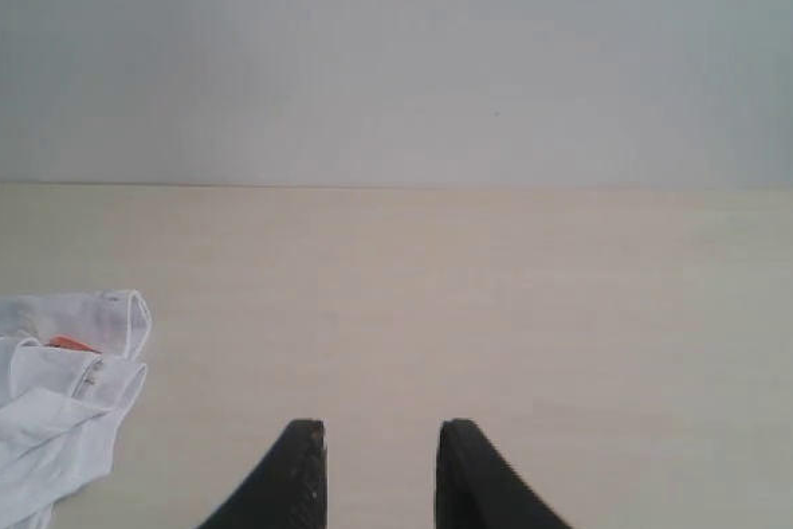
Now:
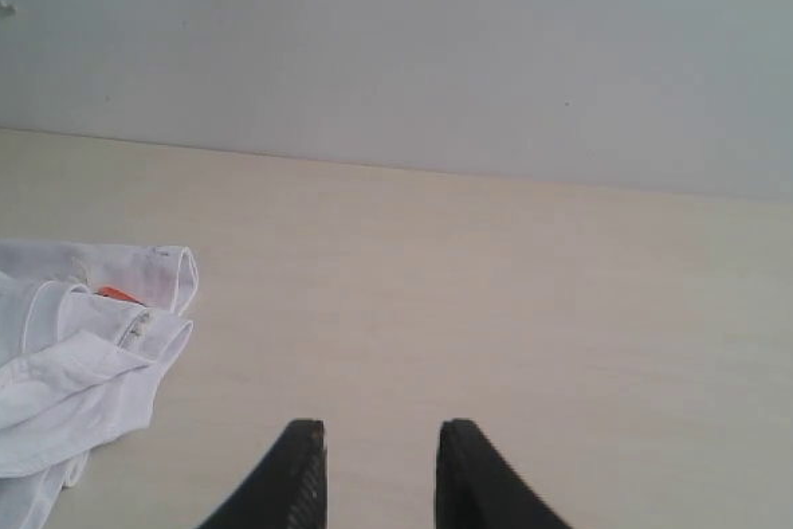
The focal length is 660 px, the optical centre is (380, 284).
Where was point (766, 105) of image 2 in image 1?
[682, 101]
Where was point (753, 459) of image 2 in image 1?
[690, 442]
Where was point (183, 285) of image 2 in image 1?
[135, 328]
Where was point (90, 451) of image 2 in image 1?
[53, 504]
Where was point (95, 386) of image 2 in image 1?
[53, 438]
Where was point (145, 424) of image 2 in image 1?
[106, 472]
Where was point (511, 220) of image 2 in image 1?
[454, 232]
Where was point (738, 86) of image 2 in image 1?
[654, 86]
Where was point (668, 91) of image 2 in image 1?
[590, 96]
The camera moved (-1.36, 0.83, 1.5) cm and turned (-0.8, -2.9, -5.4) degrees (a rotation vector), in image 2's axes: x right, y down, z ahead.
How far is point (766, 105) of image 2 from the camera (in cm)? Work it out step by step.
Same point in image 1: (682, 101)
Lens distortion: small
Corrected for the turn = (682, 101) rotated by (0.8, 2.9, 5.4) degrees = (742, 118)
Disparity in x = 742 − 766 = -24 px
Pixels from centre = 742 − 380 = 362 px
Depth = (focal length × move right − pixels from centre × move ahead) ÷ disparity = (660 × (-1.36) − 362 × 1.5) ÷ (-24) = (-897.6 − 543) ÷ (-24) = -1440.6 ÷ (-24) = 60.0 cm
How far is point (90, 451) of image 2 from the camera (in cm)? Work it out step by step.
Same point in image 1: (53, 504)
Lens distortion: small
Corrected for the turn = (53, 504) rotated by (0.8, 2.9, 5.4) degrees = (77, 459)
Disparity in x = 77 − 90 = -13 px
Pixels from centre = 77 − 380 = -303 px
Depth = (focal length × move right − pixels from centre × move ahead) ÷ disparity = (660 × (-1.36) − (-303) × 1.5) ÷ (-13) = (-897.6 − (-454.5)) ÷ (-13) = -443.1 ÷ (-13) = 34.1 cm
